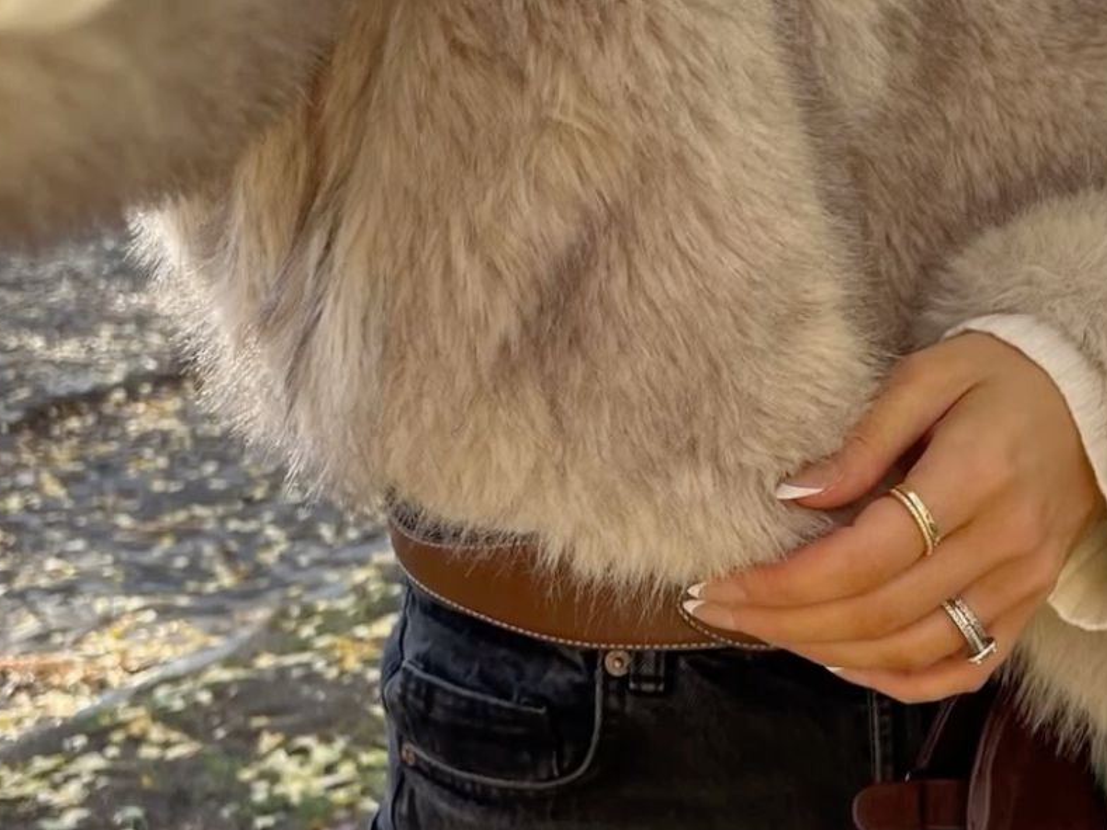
Estimate how far from the lens the brown leather belt at (x=548, y=605) is.
1: 2.53 metres 2: 0.60 metres 3: 1.24 metres
Answer: 3: 1.24 metres
